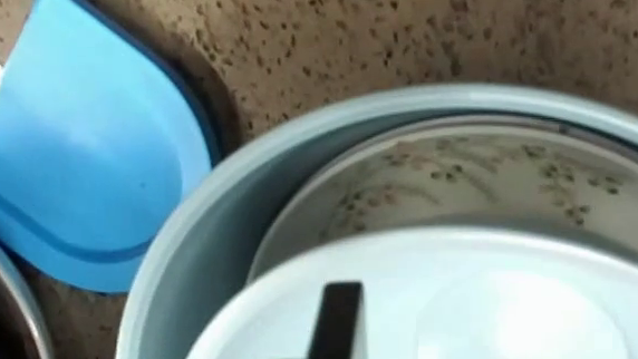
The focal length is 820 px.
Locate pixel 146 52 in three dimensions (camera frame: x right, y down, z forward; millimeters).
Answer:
(-63, -47, 322)

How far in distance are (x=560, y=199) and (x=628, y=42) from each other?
3.55 inches

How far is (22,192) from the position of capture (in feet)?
1.19

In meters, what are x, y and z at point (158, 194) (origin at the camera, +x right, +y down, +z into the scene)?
(-0.063, 0.007, 0.343)

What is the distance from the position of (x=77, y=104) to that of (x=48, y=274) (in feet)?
0.25

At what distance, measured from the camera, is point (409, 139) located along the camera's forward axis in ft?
0.74

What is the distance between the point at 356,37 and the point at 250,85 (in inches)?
1.82

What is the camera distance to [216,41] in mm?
320

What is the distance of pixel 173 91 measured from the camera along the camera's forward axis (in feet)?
1.05

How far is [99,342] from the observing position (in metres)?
0.38

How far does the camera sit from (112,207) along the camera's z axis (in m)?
0.35

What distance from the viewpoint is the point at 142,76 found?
32.5 centimetres

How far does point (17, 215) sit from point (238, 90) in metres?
0.11

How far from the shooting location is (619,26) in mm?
269

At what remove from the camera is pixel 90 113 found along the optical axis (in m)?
0.34

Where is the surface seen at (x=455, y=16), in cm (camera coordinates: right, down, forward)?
(4.8, -5.7, 28.7)
